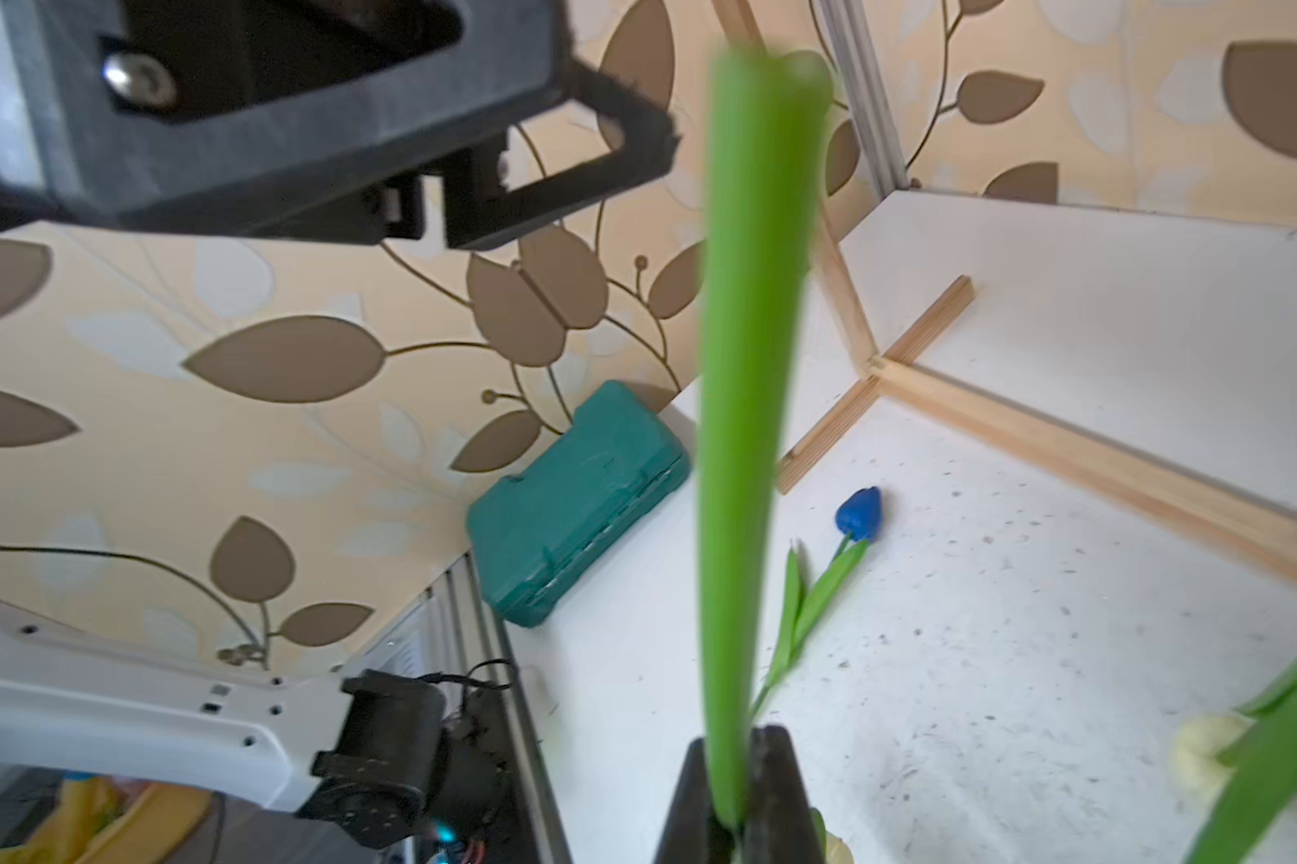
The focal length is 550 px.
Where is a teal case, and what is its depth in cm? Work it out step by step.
Location: (556, 512)
Edge pixels: (481, 588), (656, 417)
Span in pixels = √((656 − 481)² + (588 − 417)²) = 245 px
True span ≈ 24.5 cm
Distance from the camera = focal length × true span / span in pixels = 550 × 24.5 / 245 = 55.0 cm
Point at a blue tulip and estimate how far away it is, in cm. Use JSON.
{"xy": [860, 512], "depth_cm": 42.0}
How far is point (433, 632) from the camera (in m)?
0.642
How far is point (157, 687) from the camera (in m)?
0.321
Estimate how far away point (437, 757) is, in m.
0.396
